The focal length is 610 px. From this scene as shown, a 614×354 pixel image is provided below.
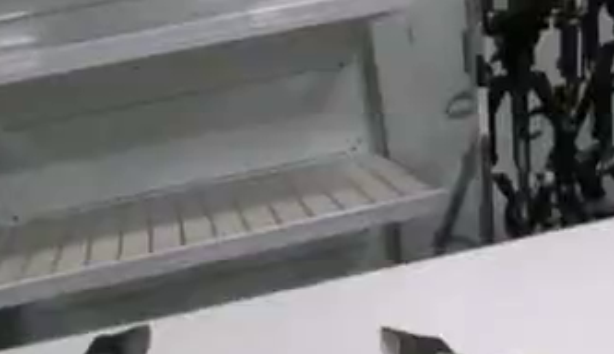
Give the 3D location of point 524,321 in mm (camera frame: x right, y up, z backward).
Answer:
(193, -131, -571)

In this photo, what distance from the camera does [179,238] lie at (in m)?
1.087

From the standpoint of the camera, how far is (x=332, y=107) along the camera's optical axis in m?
1.430

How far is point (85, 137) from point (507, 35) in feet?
2.947

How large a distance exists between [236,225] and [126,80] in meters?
0.437

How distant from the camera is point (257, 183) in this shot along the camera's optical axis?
1.346m

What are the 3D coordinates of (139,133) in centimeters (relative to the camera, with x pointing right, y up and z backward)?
(-37.5, 9.7, -132.4)

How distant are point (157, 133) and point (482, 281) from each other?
0.878 m

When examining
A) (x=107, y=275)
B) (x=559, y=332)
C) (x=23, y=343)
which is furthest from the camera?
(x=23, y=343)

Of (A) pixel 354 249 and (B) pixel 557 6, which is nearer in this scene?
(B) pixel 557 6

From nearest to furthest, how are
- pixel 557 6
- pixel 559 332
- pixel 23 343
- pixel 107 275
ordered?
pixel 559 332 < pixel 107 275 < pixel 557 6 < pixel 23 343

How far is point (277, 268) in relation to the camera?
1437 millimetres

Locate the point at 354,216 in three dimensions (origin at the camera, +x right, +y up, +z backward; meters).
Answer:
(0.080, -0.070, -1.080)

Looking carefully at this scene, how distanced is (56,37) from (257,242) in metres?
0.638

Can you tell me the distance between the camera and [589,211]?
1.396 m

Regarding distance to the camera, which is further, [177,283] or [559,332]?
[177,283]

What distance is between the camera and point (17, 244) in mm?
1163

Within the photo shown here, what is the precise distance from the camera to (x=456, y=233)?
1.509 meters

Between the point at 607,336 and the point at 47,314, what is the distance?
3.799 ft

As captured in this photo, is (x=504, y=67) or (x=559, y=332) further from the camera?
(x=504, y=67)

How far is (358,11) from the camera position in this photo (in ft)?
3.399

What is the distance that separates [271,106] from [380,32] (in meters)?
0.300

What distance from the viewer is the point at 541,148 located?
1.274 m
